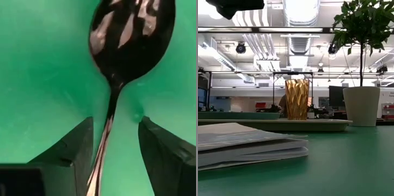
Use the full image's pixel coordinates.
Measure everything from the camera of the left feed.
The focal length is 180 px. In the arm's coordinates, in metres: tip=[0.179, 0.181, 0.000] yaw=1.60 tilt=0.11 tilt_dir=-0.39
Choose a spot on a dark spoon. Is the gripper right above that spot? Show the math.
Dark spoon: pixel (131, 37)
Where the gripper would land: (119, 122)
Offset right in the image ≈ 0.005 m
Offset up in the image ≈ 0.052 m
Image right, in the arm's axes = (cos(yaw), sin(yaw)) = (cos(1.60), sin(1.60)) = (-0.029, 1.000)
Image up, in the arm's axes = (-sin(yaw), cos(yaw)) = (-1.000, -0.029)
Move = offset right × image right + offset up × image up = 0.005 × (-0.029, 1.000) + 0.052 × (-1.000, -0.029) = (-0.052, 0.003) m
Goal = tip + move = (0.179, 0.181) + (-0.052, 0.003) = (0.127, 0.184) m
Distance to move = √((-0.052)² + 0.003²) = 0.052 m
Lined up (within 0.02 m)? 0.052 ≥ 0.02, so no
